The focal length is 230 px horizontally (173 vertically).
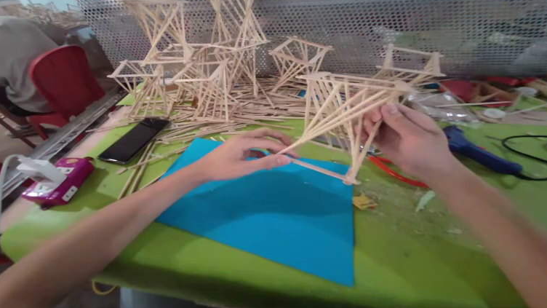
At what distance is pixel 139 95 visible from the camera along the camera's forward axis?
466 millimetres

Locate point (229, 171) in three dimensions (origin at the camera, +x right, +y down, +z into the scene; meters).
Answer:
(-0.060, 0.031, 0.309)

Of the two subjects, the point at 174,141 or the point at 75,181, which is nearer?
the point at 75,181

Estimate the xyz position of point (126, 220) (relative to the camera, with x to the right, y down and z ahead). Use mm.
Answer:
(-176, 106, 267)

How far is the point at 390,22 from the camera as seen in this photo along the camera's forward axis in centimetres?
91.3

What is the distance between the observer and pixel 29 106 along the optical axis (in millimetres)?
964

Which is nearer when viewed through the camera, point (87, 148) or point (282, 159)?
point (282, 159)

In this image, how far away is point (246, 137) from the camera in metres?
0.33

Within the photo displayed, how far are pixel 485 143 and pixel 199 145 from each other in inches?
20.91

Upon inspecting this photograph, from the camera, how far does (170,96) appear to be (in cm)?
56.9

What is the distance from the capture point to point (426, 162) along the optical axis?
0.29 m

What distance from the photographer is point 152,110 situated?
0.50m

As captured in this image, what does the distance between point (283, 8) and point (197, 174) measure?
1139mm

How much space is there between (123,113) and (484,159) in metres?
0.72

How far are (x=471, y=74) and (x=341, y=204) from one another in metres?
0.66

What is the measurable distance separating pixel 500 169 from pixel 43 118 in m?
1.90

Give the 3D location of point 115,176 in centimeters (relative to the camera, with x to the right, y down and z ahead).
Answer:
(-27.8, 5.5, 37.4)

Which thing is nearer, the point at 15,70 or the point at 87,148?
the point at 87,148

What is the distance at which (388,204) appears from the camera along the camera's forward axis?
1.282 ft

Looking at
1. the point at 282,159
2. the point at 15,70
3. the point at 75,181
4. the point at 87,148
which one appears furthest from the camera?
the point at 15,70

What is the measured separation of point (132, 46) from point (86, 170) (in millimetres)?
465

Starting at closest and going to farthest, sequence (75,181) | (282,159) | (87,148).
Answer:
(282,159) → (75,181) → (87,148)

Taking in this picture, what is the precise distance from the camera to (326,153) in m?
0.46
